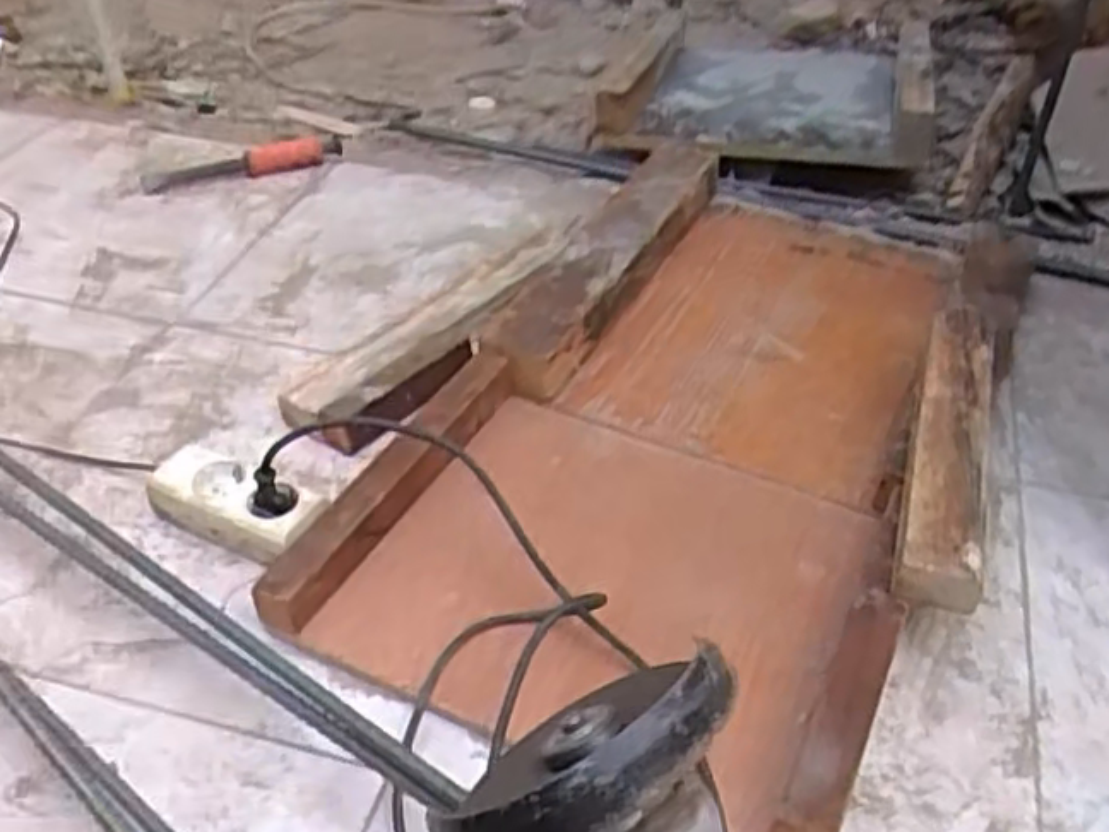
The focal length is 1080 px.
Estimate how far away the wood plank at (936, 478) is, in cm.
83.5
